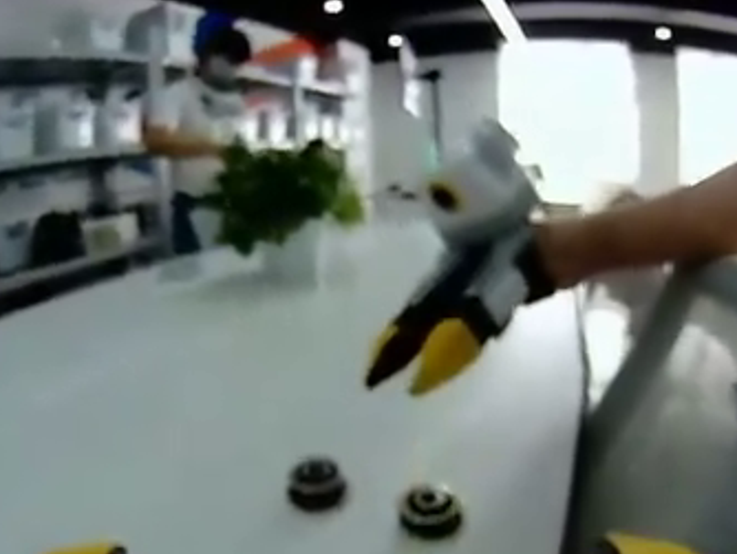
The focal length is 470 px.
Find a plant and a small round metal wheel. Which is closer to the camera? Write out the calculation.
Plant: at (272, 190), depth ≈ 90.1 cm
Small round metal wheel: at (433, 515), depth ≈ 28.4 cm
Compare the depths: 28.4 < 90.1
Closer to the camera: small round metal wheel
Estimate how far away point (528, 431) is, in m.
0.396
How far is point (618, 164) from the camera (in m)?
4.238
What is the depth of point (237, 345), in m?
0.646
